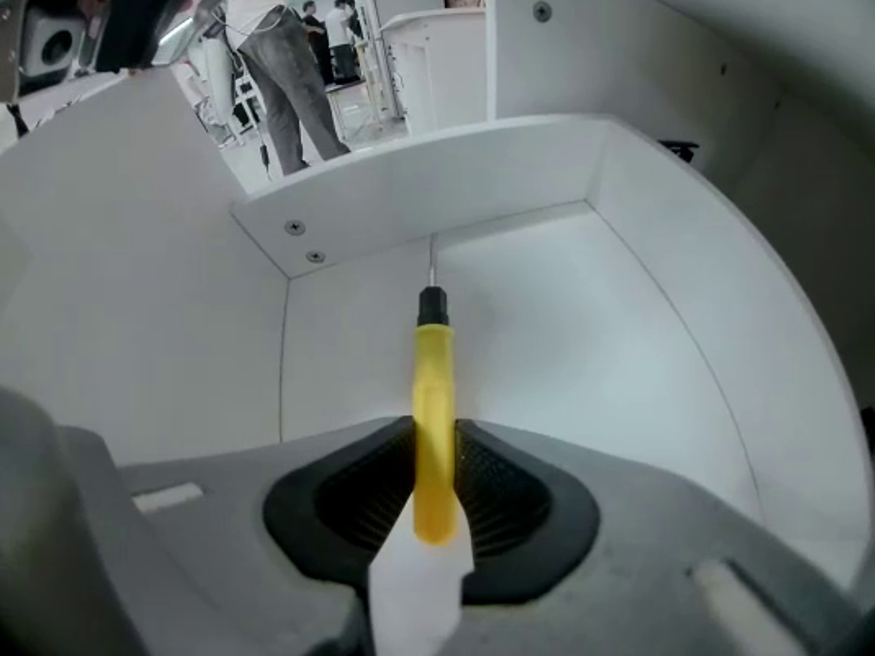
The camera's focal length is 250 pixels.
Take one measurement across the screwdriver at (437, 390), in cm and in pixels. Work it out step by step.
Physical size ~ 1.9 cm
Edge pixels: (412, 390), (453, 390)
Size in the image = 453 - 412 = 41 px
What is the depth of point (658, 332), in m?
0.136
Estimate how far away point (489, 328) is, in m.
0.155
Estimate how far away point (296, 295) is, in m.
0.176
